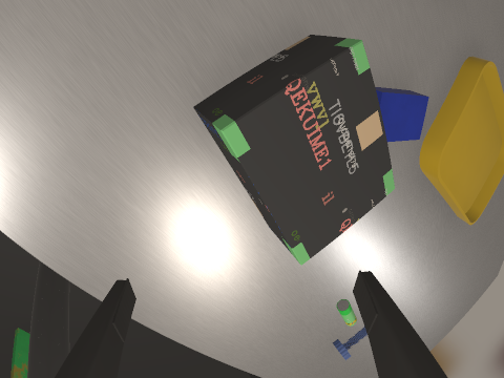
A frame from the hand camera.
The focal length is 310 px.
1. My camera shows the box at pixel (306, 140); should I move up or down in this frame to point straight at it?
Up.
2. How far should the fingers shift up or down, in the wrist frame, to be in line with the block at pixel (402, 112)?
37 mm up.
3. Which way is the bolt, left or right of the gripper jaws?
Right.
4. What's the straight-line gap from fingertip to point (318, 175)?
93 mm.
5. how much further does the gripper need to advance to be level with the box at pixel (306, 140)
74 mm.
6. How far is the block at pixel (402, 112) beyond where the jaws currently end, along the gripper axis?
149 mm.
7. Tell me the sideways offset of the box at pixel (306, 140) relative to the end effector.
37 mm right.
